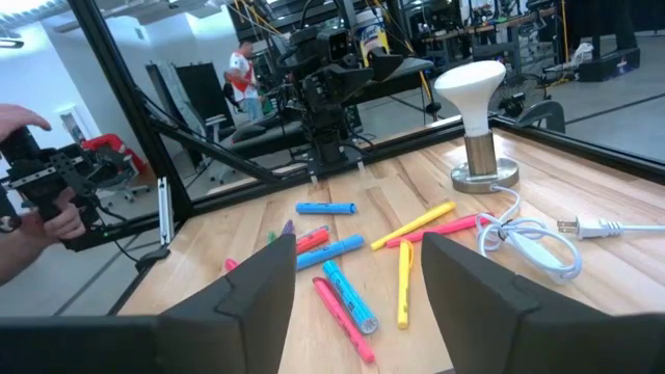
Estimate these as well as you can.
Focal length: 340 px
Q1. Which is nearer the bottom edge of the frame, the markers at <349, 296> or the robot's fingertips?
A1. the markers at <349, 296>

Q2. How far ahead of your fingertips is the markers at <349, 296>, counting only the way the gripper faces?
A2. 18.8 centimeters

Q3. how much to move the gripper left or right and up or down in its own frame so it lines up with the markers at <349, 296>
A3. right: 1.0 centimeters, down: 16.8 centimeters

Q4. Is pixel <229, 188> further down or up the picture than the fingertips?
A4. up

